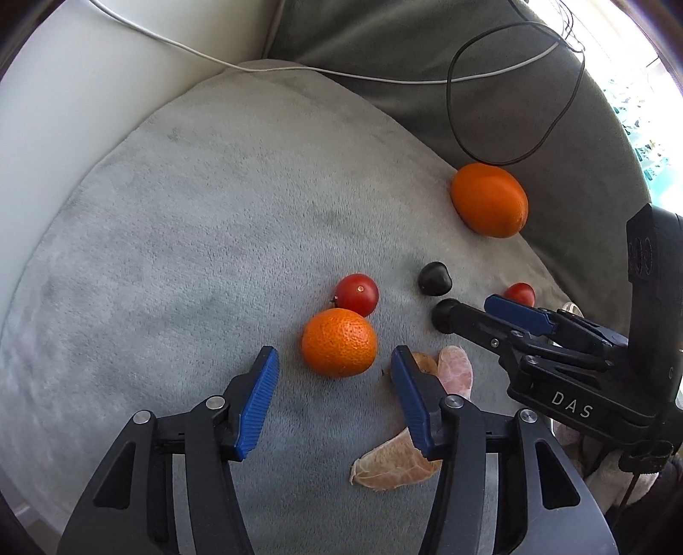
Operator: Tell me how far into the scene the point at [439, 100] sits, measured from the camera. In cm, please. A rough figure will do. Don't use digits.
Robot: Twenty centimetres.
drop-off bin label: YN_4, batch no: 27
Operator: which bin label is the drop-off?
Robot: YN_4
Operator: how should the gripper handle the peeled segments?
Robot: Gently, with very light grip force
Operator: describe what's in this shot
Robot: Two dark grippers with blue pads are over a grey cloth holding whole orange fruits, small red and black round items, and some peeled citrus segments.
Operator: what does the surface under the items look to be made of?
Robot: It looks like soft grey fabric.
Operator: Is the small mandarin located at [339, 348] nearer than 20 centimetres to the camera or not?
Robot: Yes.
